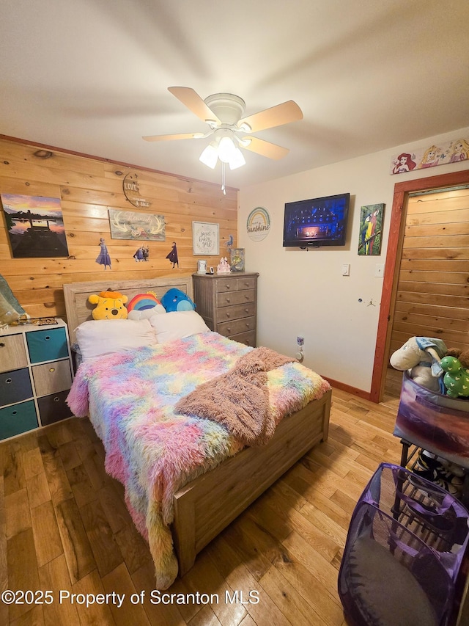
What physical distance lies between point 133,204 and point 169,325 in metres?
1.32

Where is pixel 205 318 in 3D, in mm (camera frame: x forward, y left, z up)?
(3148, 359, -73)

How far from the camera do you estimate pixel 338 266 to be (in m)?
2.61

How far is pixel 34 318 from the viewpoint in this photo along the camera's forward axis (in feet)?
7.33

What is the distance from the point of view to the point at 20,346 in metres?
1.93

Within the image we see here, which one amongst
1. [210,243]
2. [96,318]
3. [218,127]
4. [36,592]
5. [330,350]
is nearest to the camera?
[36,592]

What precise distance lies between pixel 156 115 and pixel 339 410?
9.12 ft

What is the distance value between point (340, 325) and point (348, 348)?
257mm

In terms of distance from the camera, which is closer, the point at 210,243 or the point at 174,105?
the point at 174,105

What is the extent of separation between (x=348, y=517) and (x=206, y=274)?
255 cm

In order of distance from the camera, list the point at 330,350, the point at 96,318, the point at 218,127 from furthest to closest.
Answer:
the point at 330,350
the point at 96,318
the point at 218,127

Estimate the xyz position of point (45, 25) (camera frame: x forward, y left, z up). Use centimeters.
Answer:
(101, 75, 114)

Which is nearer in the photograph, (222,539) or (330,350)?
(222,539)

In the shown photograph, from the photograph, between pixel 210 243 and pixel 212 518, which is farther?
pixel 210 243

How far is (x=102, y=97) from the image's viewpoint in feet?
4.82

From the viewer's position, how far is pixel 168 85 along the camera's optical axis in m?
1.37

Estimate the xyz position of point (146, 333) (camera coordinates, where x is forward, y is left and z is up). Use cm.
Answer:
(235, 82, -19)

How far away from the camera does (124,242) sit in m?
2.65

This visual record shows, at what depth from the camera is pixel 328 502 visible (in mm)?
1505

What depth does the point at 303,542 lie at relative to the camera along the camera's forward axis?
1.29 meters

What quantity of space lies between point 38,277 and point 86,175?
1.02 metres

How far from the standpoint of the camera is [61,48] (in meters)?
1.13

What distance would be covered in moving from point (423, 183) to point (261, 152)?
1369mm
